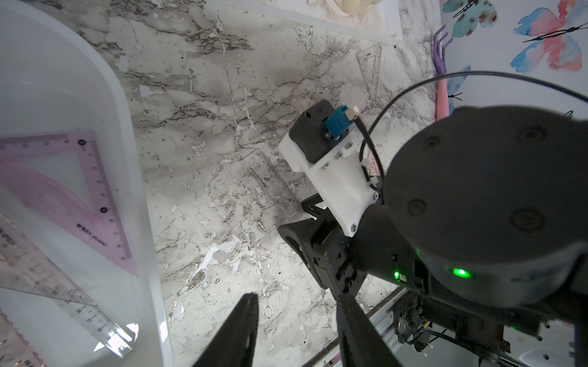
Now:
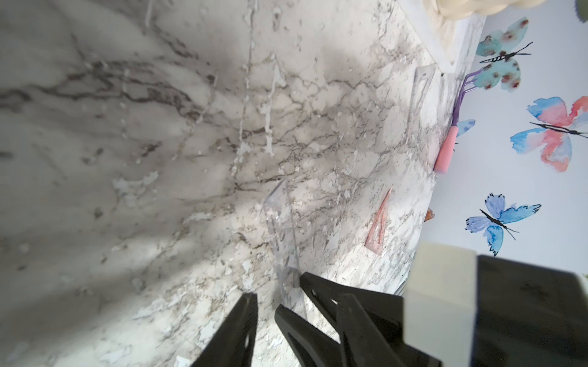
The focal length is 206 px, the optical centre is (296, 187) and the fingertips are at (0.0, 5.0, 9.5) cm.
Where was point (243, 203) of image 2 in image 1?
[246, 155]
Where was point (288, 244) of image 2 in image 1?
[282, 180]
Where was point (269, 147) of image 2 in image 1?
[252, 125]
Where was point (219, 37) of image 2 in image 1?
[216, 85]
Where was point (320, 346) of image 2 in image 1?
[306, 229]
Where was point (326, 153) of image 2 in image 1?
[292, 124]
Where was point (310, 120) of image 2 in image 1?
[273, 108]
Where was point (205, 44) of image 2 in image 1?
[211, 90]
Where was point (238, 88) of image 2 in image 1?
[229, 102]
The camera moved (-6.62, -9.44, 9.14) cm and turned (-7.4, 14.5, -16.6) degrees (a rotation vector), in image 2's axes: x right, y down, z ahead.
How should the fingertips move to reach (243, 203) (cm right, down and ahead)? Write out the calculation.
Match in image 1: (246, 155)
Lens distortion: small
Corrected for the turn = (246, 155) rotated by (7.4, -14.5, 16.6) degrees = (201, 100)
Shift in y = 100 - 203 = -103 px
Pixels from centre = 100 - 187 = -87 px
Depth = (focal length × move down - pixels from centre × move ahead) / shift = (206 × (-9.44) - (-87) × 9.14) / (-103) = (-1944.64 - (-795.18)) / (-103) = -1149.46 / (-103) = 11.2 cm
Right of the camera = (x - centre x) × depth / focal length = (243 - 296) × 11.2 / 206 = -2.9 cm
Down from the camera = (y - centre y) × depth / focal length = (203 - 187) × 11.2 / 206 = 0.9 cm
From the fingertips = (right, down, depth) - fingertips = (-2.9, 0.9, 11.2) - (0.0, 5.0, 9.5) = (-2.9, -4.1, 1.7) cm
Is that point where the fingertips would close? no
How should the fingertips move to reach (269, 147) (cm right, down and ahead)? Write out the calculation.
Match in image 1: (252, 125)
Lens distortion: small, but non-square pixels can throw off triangulation
Estimated depth ≈ 11.9 cm
Right of the camera = (x - centre x) × depth / focal length = (269 - 296) × 11.9 / 206 = -1.6 cm
Down from the camera = (y - centre y) × depth / focal length = (147 - 187) × 11.9 / 206 = -2.3 cm
From the fingertips = (right, down, depth) - fingertips = (-1.6, -2.3, 11.9) - (0.0, 5.0, 9.5) = (-1.6, -7.3, 2.4) cm
Is that point where the fingertips would close? no
